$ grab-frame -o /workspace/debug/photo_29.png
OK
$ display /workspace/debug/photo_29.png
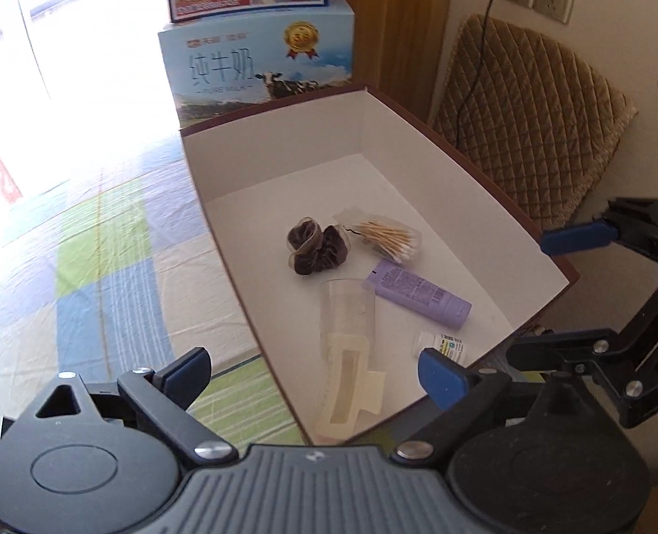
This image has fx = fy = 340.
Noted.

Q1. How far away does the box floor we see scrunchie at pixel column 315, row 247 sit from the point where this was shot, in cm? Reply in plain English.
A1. The box floor we see scrunchie at pixel column 315, row 247 appears at a camera distance of 32.6 cm.

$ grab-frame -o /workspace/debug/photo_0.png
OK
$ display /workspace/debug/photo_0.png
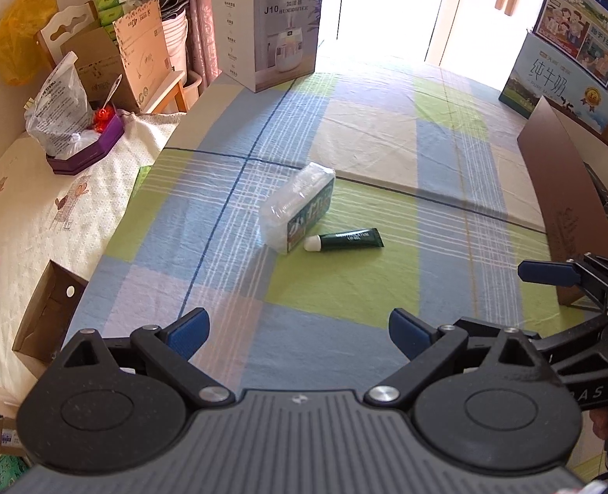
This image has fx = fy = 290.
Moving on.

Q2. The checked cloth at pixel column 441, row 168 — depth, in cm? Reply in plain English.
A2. The checked cloth at pixel column 441, row 168 lies at roughly 36.0 cm from the camera.

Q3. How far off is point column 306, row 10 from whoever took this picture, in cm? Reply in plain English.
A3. Measured from the camera, point column 306, row 10 is 33.4 cm away.

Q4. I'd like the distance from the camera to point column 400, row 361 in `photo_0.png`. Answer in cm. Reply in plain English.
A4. The camera is separated from point column 400, row 361 in `photo_0.png` by 23.5 cm.

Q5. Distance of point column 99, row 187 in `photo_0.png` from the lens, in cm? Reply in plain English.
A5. Relative to the camera, point column 99, row 187 in `photo_0.png` sits at a depth of 64.9 cm.

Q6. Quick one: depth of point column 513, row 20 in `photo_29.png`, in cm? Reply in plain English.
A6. The camera depth at point column 513, row 20 in `photo_29.png` is 50.4 cm.

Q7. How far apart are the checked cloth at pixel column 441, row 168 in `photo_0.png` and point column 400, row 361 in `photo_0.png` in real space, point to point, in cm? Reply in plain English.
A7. The distance separating the checked cloth at pixel column 441, row 168 in `photo_0.png` and point column 400, row 361 in `photo_0.png` is roughly 26.6 cm.

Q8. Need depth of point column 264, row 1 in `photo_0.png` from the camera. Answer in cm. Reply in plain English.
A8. By my estimate, point column 264, row 1 in `photo_0.png` is 28.4 cm from the camera.

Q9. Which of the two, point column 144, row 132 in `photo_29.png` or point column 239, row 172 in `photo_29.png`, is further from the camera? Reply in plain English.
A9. Depth comparison of point column 144, row 132 in `photo_29.png` and point column 239, row 172 in `photo_29.png`: the farther is point column 144, row 132 in `photo_29.png`.

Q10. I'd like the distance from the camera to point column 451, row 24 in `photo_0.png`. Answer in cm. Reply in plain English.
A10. Point column 451, row 24 in `photo_0.png` lies at roughly 107.4 cm from the camera.

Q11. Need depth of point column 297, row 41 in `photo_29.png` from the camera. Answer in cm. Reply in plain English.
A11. From the lens, point column 297, row 41 in `photo_29.png` is about 38.8 cm away.

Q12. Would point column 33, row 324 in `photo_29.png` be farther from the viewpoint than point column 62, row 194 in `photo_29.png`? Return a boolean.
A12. False

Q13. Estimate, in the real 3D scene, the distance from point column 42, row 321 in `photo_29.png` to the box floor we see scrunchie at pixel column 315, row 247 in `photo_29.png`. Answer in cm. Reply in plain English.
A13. The direct distance between point column 42, row 321 in `photo_29.png` and the box floor we see scrunchie at pixel column 315, row 247 in `photo_29.png` works out to 34.7 cm.

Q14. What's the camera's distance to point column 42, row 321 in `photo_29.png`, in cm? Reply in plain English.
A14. Seen from the camera, point column 42, row 321 in `photo_29.png` lies at a depth of 30.7 cm.

